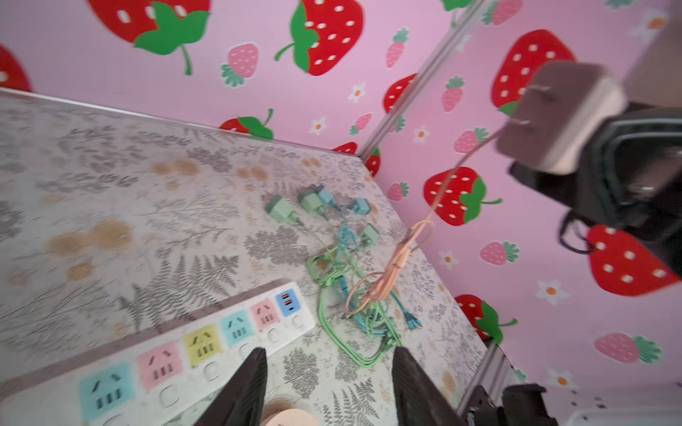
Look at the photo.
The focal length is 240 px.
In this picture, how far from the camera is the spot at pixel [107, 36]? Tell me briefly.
From the viewpoint of this photo, the spot at pixel [107, 36] is 37.7 cm away.
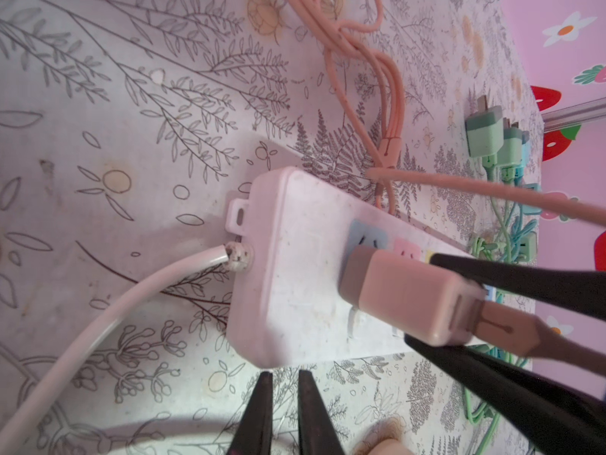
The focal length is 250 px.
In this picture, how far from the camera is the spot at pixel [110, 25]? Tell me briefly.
From the viewpoint of this photo, the spot at pixel [110, 25] is 9.0 cm away.
